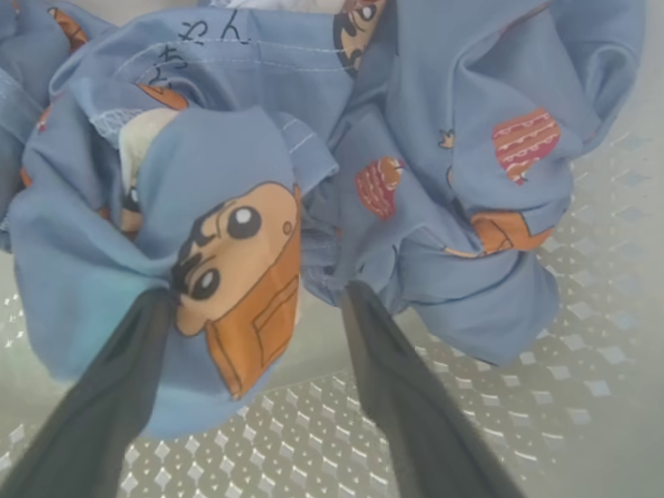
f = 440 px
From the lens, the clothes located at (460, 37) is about 0.118 m away.
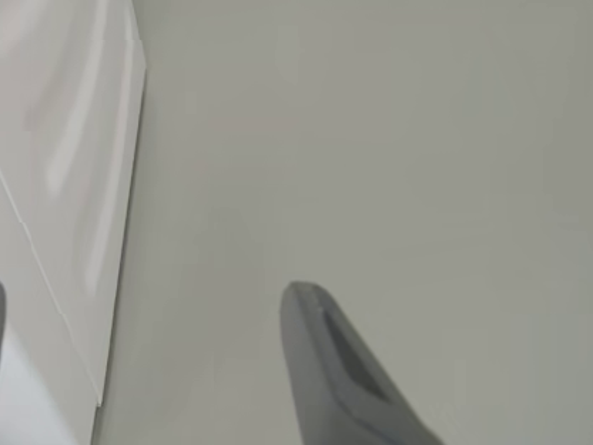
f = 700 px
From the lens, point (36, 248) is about 0.344 m away.
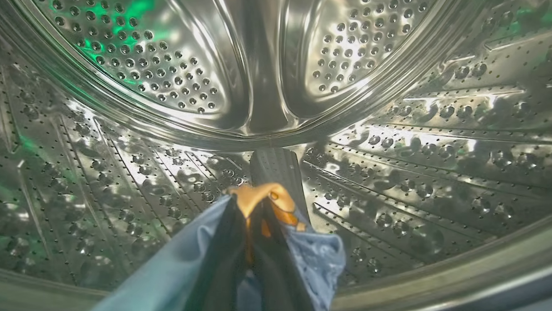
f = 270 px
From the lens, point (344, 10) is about 0.297 m away.
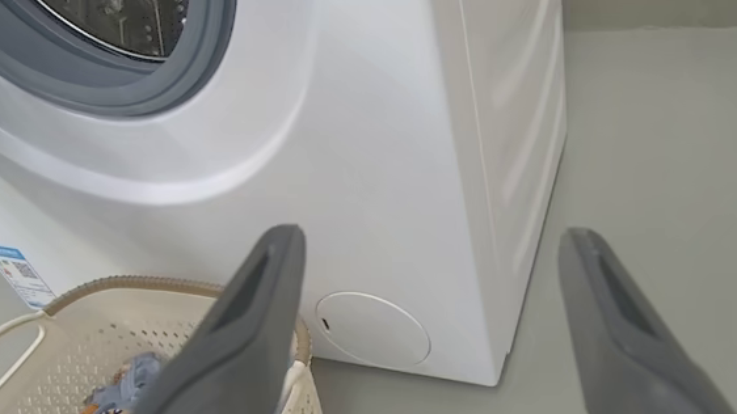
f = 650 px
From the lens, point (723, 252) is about 0.670 m away.
